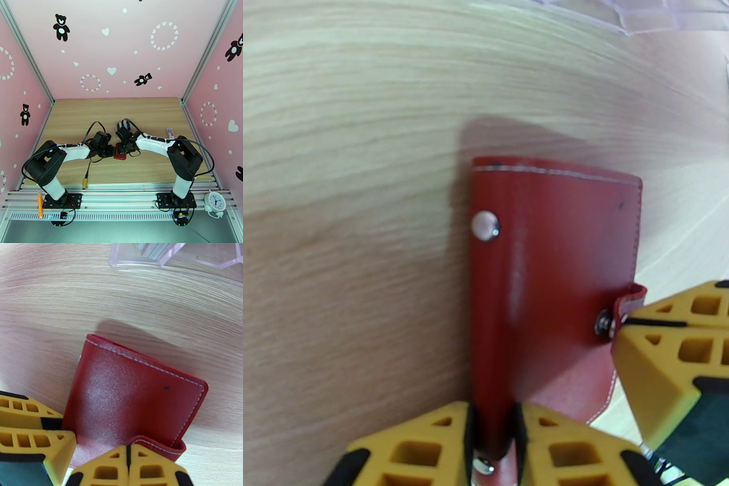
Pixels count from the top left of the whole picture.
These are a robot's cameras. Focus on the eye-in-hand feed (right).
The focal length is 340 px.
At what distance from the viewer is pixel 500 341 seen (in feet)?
0.26

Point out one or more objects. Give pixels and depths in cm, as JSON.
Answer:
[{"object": "silver snap stud", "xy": [485, 227], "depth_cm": 7.5}]

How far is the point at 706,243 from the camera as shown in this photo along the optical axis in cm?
24.0

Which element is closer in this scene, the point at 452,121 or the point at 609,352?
the point at 452,121

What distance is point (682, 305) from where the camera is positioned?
94 mm

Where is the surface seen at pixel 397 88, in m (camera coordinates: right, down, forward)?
(-0.020, -0.035, 0.068)

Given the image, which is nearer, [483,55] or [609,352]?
[483,55]

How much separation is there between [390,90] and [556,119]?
56 mm

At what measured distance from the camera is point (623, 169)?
13.0 cm

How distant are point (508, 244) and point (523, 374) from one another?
36 millimetres

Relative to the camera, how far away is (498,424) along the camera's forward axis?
83 millimetres

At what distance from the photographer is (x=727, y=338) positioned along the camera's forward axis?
7.3cm

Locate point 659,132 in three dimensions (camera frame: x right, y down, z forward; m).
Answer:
(0.090, -0.058, 0.150)

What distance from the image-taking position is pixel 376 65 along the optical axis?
0.06m

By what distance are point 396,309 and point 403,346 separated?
0.034ft

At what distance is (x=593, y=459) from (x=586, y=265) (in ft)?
0.18

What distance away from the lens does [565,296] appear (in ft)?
0.30

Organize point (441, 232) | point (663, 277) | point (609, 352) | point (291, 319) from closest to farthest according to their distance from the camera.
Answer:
point (291, 319)
point (441, 232)
point (609, 352)
point (663, 277)
